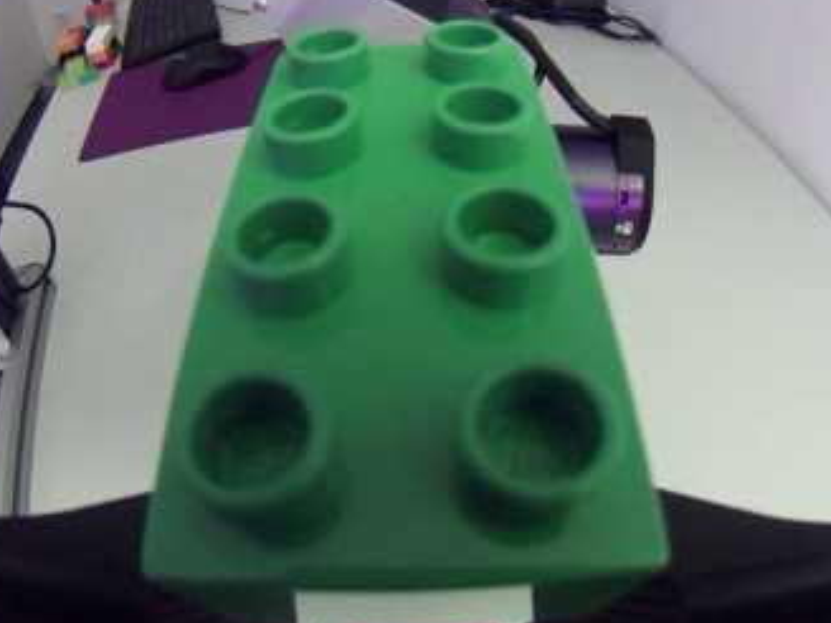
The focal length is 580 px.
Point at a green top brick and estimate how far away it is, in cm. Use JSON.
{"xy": [401, 454], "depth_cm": 5.0}
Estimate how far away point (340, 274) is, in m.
0.060
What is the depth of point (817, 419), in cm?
40.7
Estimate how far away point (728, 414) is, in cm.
41.2
